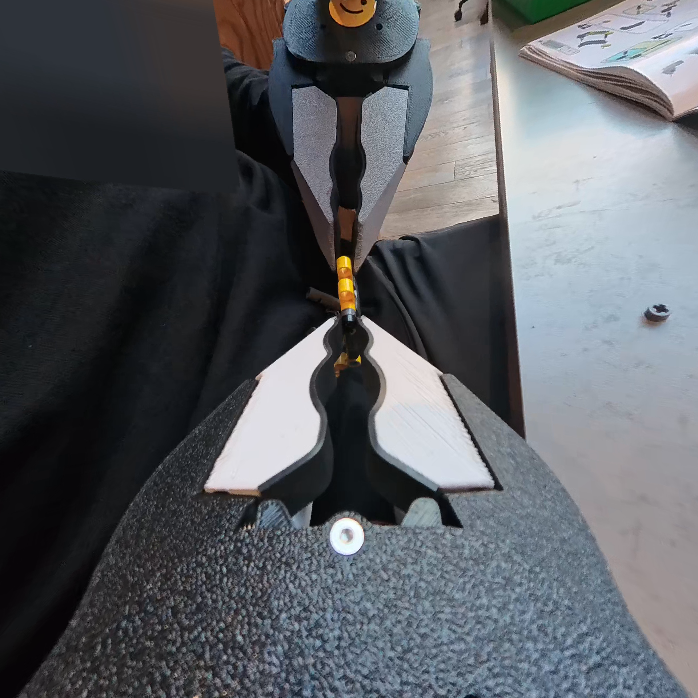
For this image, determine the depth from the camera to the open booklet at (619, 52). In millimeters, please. 219 millimeters
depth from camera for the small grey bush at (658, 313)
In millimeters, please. 122 millimeters
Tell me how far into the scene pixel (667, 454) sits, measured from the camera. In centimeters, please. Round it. 10 centimeters
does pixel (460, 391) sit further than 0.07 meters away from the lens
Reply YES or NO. YES
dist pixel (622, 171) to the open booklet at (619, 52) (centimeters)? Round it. 13 centimeters
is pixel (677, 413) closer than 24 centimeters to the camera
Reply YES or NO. YES
